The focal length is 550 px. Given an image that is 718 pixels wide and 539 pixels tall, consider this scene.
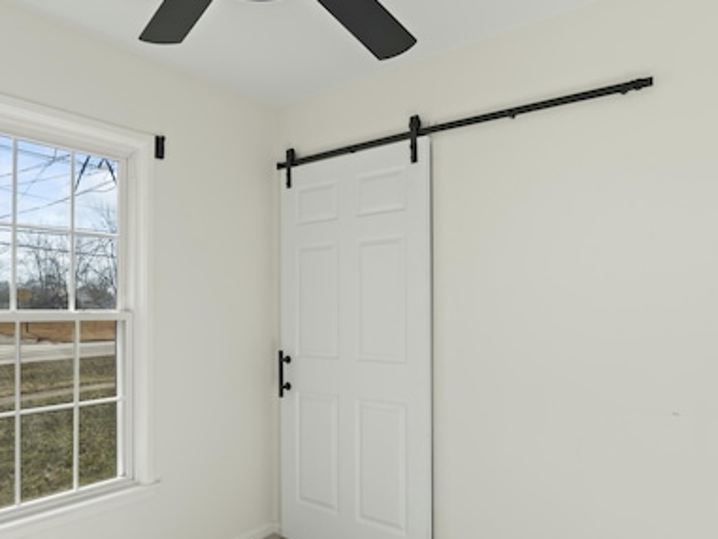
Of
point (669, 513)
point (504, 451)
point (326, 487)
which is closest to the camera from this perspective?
point (669, 513)

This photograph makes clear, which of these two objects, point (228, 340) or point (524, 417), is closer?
point (524, 417)

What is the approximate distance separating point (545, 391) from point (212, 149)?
6.92 ft

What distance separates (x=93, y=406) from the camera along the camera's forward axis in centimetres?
249

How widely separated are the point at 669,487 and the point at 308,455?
181 centimetres

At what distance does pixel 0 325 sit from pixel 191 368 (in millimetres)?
934

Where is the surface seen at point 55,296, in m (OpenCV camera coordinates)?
(-1.38, 0.13, 2.38)

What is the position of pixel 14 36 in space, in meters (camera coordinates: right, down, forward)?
(-1.42, -0.95, 2.20)

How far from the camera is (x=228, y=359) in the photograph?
3.06 meters

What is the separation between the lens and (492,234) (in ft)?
8.34

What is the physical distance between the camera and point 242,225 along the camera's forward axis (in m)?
3.18

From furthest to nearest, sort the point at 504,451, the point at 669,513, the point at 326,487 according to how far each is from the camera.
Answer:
the point at 326,487 → the point at 504,451 → the point at 669,513

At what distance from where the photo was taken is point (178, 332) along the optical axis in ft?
9.09

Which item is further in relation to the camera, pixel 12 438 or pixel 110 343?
pixel 110 343

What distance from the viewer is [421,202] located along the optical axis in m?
2.73

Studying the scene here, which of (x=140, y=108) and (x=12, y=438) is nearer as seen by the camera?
(x=12, y=438)

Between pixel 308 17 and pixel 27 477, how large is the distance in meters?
2.32

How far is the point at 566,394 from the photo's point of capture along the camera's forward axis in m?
2.31

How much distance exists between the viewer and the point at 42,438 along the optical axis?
2.30m

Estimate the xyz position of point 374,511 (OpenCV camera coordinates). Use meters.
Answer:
(0.07, 1.27, 2.80)

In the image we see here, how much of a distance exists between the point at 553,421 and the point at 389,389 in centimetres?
81

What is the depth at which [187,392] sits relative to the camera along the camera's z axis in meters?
2.80

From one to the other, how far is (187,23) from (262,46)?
3.07 ft
